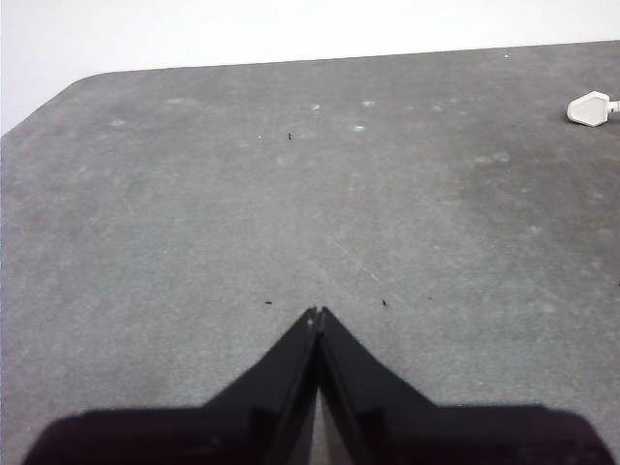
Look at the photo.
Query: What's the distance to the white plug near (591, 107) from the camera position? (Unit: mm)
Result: Approx. 438mm.
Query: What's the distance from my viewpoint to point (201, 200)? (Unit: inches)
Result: Approx. 14.8in.
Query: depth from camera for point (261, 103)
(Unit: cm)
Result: Approx. 55.7cm.
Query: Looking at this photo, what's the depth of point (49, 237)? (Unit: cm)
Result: Approx. 34.4cm.
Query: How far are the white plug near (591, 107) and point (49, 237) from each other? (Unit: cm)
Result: Approx. 50.5cm.
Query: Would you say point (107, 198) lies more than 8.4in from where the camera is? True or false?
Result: True.
